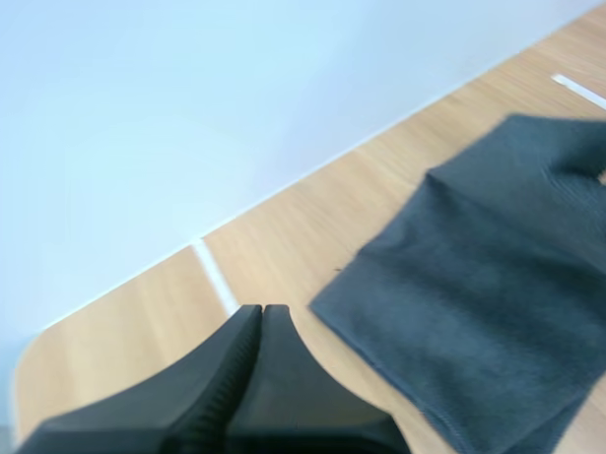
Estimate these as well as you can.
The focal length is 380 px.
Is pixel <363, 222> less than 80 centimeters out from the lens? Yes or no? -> Yes
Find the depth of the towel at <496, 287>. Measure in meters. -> 0.289 meters from the camera.
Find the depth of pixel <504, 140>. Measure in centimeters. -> Approximately 35.3 centimeters.
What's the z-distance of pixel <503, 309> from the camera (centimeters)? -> Roughly 28.2 centimeters from the viewpoint.
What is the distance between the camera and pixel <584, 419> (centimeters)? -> Estimated at 25.8 centimeters.
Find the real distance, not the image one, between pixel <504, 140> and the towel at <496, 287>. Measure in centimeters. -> Somewhere around 14.8 centimeters.
